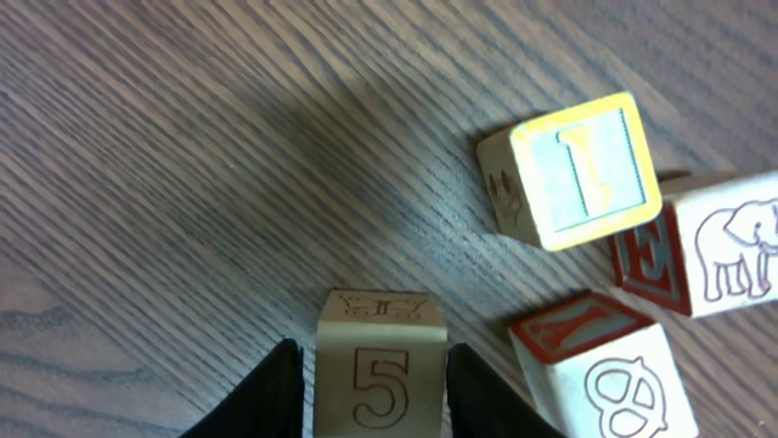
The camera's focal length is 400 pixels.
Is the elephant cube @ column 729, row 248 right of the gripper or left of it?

right

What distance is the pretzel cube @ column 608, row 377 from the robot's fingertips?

52 mm

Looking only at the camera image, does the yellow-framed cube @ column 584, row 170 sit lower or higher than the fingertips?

higher

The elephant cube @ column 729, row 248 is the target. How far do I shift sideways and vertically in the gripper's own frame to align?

right by 79 mm; up by 27 mm

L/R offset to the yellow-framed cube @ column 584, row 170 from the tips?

right by 45 mm

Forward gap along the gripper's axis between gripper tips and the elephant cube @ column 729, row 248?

7 mm

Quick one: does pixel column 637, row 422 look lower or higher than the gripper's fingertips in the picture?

lower

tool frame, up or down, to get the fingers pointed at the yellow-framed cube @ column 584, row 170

up

